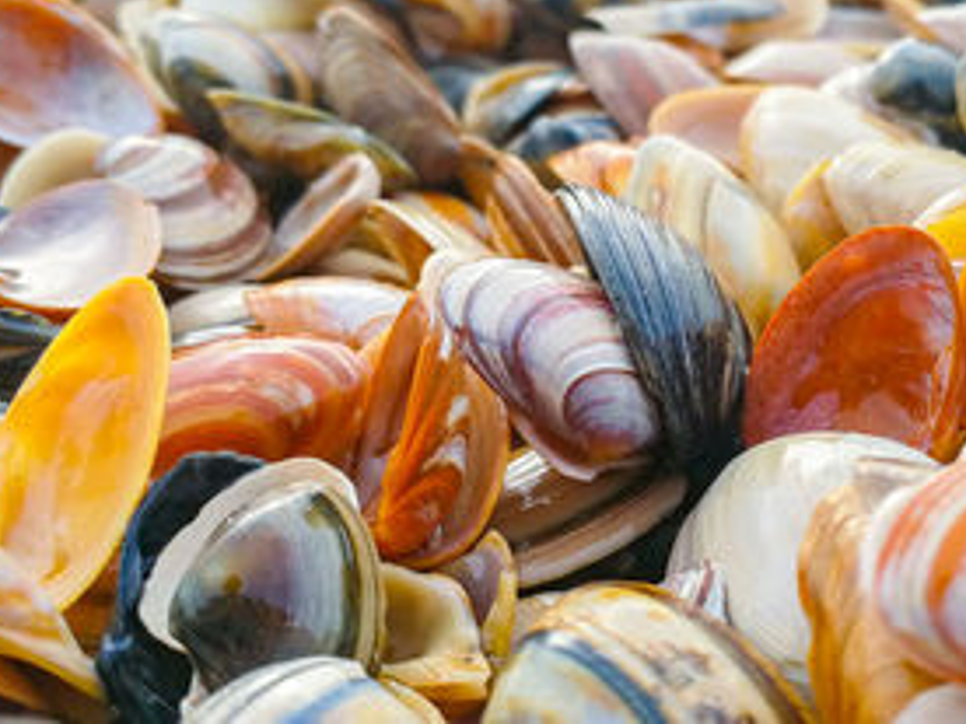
Input: Does the mussel shell at 670,323 sit beyond the 9 centimetres mark from the camera?
Output: yep
Input: What's the distance to the seashell at 92,473 from the camera position? A rough figure will do. Tell me briefly.
Output: The distance from the camera to the seashell at 92,473 is 16 centimetres.
Input: What depth does the camera see point 862,393 at? A rough figure will do. Tell me briefly.
Output: Point 862,393 lies at roughly 17 centimetres from the camera.
Input: What's the z-distance of point 225,501 from the camera? A rough figure will do. Tell me briefly.
Output: The distance between the lens and point 225,501 is 15 centimetres.
